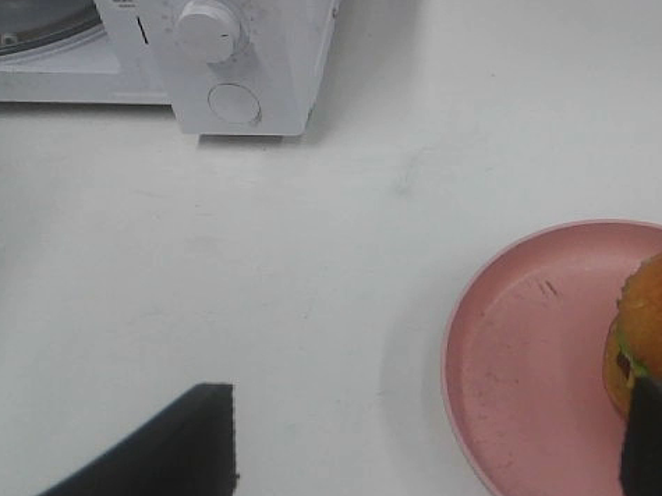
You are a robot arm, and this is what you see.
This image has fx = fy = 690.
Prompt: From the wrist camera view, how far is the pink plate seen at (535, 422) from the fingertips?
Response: About 271 mm

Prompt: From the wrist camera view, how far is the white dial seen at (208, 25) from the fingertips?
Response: About 383 mm

